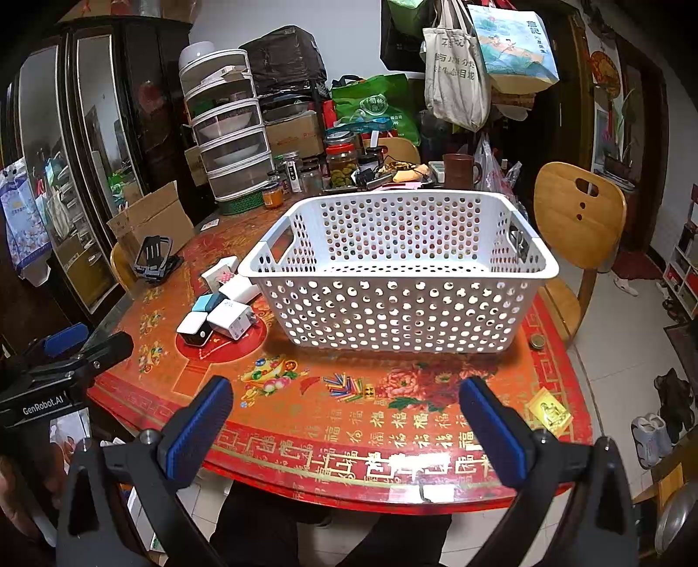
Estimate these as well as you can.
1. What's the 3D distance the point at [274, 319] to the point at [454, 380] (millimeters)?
about 261mm
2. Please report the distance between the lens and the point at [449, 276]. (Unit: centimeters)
about 19.7cm
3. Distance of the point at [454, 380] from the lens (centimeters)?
about 26.2cm
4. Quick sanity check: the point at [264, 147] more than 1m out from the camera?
no
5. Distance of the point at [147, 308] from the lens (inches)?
about 19.0in
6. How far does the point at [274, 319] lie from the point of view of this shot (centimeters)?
about 38.6cm
